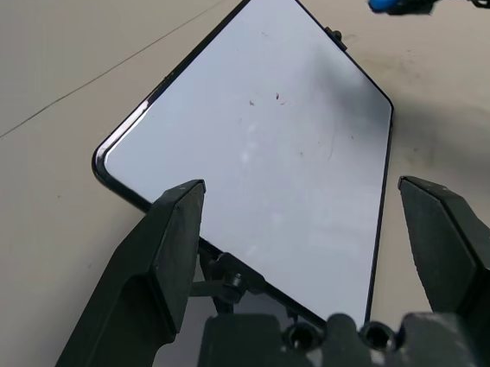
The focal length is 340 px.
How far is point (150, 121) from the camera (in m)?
0.186
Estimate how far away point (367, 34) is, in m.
0.526
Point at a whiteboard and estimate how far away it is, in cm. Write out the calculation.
Pixel: (271, 117)
Edge pixels: (183, 70), (373, 257)
Size in pixels = sqrt((373 - 183)**2 + (257 - 70)**2) = 267 px
Physical size ~ 19.2 cm
Depth = focal length * physical size / size in pixels = 340 * 19.2 / 267 = 24.4 cm
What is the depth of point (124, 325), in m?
0.074
